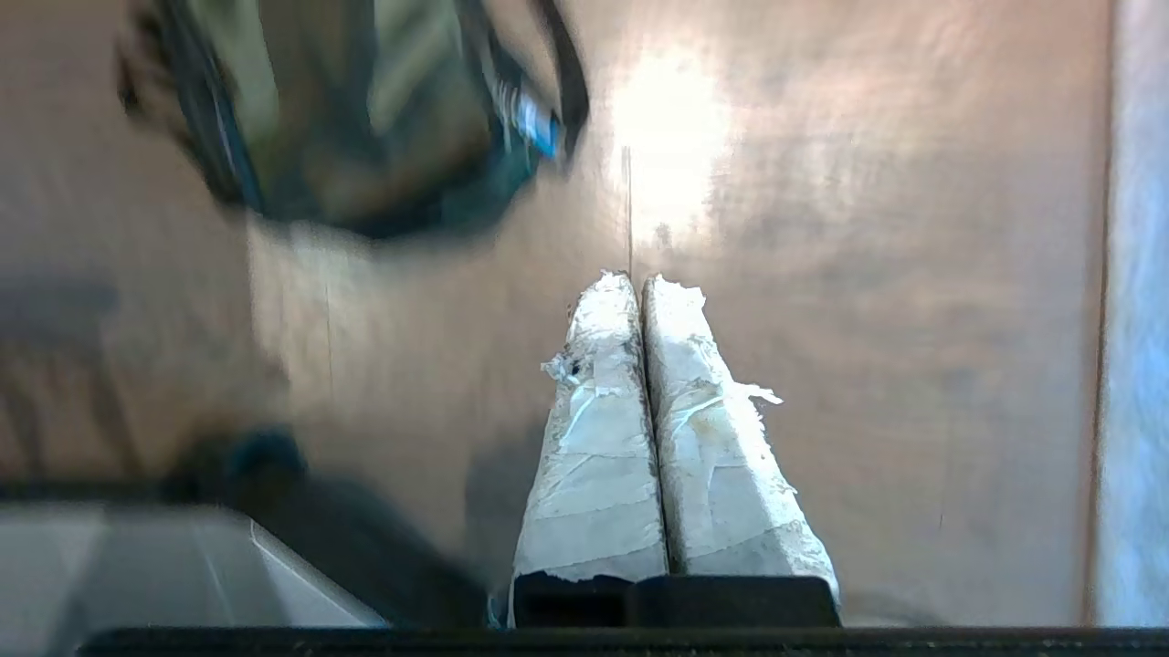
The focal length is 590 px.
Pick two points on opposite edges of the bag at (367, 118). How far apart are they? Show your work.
Real span ≈ 41.8 cm
Edges: (146, 118), (585, 118)
Apparent span = 585 - 146 = 439 px
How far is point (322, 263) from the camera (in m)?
0.561
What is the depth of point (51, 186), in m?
0.561
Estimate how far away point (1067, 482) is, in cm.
57.1
